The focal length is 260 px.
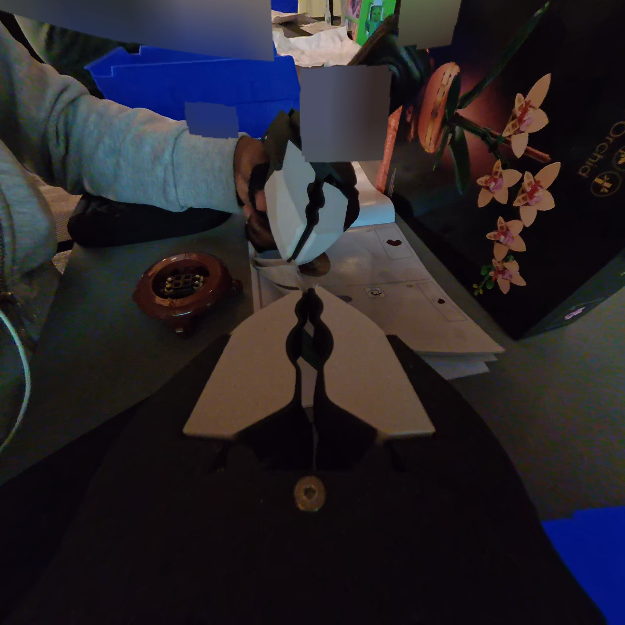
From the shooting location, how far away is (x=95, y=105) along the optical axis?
27.1 centimetres

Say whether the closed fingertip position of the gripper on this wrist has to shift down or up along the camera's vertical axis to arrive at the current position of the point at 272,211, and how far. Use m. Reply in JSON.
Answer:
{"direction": "up", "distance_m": 0.050}

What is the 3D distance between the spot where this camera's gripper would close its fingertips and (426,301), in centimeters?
14.8

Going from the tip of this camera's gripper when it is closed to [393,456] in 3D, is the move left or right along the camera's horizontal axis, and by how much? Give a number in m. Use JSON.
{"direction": "right", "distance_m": 0.020}

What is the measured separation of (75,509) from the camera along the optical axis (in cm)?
13.7

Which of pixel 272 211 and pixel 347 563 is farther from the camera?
pixel 272 211

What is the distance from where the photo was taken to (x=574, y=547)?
3.78 inches

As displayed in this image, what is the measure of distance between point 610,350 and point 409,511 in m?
0.279

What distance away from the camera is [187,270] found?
248mm

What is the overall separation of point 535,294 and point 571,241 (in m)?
0.042

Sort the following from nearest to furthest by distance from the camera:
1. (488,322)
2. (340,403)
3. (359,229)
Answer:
(340,403) → (488,322) → (359,229)

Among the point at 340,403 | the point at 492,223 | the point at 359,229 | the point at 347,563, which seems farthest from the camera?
the point at 359,229

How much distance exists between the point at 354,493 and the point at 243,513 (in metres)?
0.020

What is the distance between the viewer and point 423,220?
286mm

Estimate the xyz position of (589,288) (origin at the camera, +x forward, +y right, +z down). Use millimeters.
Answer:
(169, 179, -16)

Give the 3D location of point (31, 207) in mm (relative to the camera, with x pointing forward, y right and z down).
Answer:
(204, -219, -82)

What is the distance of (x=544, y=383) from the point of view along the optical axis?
0.196 meters

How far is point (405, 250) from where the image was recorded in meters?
0.287

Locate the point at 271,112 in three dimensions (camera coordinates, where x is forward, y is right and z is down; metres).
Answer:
(0.432, -0.068, -0.329)

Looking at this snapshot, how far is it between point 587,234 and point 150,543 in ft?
0.758

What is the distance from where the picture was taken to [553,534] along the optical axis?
0.356 ft

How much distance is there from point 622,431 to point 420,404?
0.214 meters

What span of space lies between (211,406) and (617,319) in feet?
1.104

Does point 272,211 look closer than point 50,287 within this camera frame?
Yes

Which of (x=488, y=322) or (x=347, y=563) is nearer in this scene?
(x=347, y=563)

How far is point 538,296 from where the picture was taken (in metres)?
0.188

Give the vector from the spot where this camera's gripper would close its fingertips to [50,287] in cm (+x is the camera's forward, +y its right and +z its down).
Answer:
(10.5, -24.7, -1.3)
